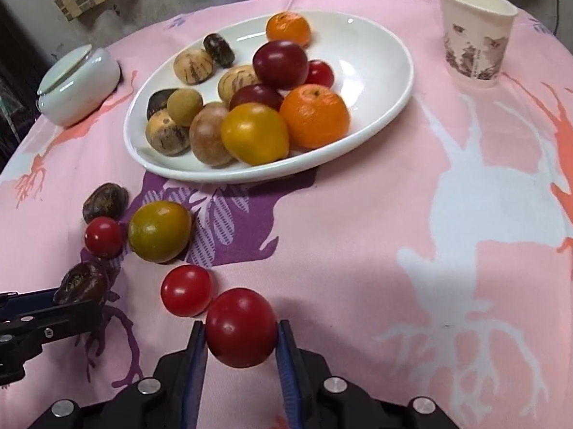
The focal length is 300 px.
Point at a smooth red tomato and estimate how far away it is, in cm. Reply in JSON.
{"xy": [240, 328], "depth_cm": 11.0}
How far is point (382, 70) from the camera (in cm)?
19.2
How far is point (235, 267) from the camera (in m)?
0.178
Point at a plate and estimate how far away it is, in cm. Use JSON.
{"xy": [372, 64], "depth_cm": 20.1}
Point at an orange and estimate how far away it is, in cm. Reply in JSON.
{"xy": [286, 25], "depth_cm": 22.6}
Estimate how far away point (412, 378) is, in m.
0.119
